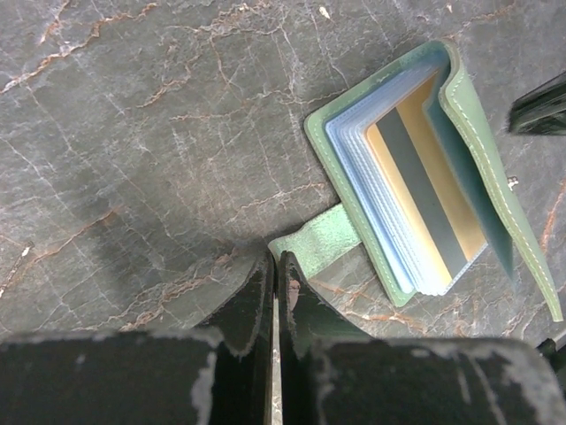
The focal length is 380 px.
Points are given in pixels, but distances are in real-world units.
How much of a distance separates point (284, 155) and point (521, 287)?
0.184 meters

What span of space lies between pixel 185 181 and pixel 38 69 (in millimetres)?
57

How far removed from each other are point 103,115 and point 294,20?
8.2 centimetres

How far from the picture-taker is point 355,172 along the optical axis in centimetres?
15.8

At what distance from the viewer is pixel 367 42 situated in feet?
0.551

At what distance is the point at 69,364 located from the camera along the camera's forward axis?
0.032 m

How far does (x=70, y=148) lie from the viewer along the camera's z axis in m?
0.123

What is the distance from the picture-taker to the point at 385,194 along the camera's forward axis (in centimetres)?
15.1

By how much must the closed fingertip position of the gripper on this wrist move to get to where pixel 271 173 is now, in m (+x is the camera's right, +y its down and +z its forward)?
(-0.002, -0.035, 0.006)

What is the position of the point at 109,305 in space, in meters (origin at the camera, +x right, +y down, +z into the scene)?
(-0.061, 0.033, 0.134)

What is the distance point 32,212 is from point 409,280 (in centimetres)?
15.4

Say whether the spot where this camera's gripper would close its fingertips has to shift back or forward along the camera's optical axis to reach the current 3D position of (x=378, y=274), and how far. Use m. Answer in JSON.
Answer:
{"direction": "forward", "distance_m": 0.034}

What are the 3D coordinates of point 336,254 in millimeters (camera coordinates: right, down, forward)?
(24, 19, 173)

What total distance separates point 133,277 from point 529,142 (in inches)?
8.97

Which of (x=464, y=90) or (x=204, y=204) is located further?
(x=204, y=204)

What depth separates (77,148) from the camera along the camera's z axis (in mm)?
124

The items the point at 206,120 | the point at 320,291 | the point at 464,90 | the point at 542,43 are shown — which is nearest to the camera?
the point at 464,90

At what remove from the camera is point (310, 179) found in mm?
163

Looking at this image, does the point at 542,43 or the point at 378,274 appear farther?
the point at 542,43

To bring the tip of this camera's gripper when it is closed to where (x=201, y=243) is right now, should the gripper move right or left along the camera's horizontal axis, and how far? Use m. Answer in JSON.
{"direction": "left", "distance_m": 0.029}

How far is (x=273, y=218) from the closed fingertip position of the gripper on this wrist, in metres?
0.019

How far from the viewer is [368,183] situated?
157mm

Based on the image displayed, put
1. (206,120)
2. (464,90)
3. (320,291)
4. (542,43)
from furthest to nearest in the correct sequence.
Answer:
(542,43) > (320,291) > (206,120) > (464,90)

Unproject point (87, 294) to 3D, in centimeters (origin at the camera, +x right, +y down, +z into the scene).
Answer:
(-6.8, 2.8, 13.1)

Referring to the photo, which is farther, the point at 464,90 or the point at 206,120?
the point at 206,120

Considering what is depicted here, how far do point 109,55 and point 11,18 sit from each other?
0.027m

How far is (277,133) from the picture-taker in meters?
0.154
